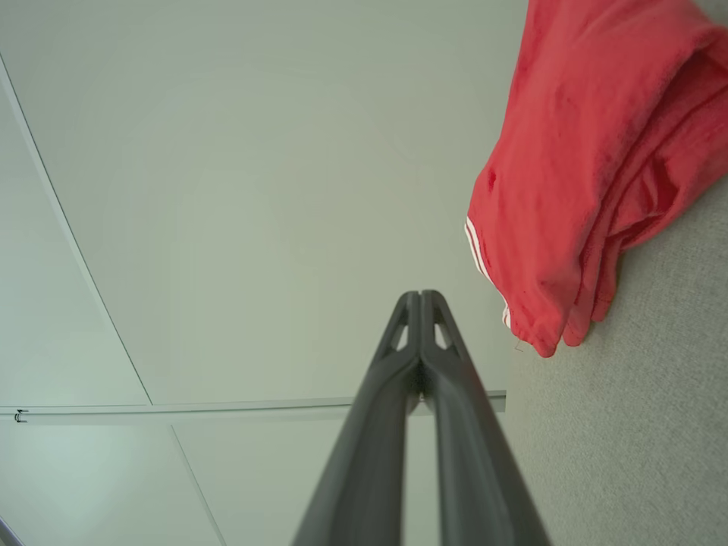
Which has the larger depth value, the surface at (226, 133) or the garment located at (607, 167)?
surface at (226, 133)
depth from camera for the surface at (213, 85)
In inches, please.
25.9
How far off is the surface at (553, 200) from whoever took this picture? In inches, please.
6.6
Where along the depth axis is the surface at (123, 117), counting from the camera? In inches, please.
27.0
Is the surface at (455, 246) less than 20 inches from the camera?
no
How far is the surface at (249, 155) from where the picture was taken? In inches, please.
27.6
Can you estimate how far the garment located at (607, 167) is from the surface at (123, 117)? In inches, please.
30.9
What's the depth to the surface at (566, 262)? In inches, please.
7.1
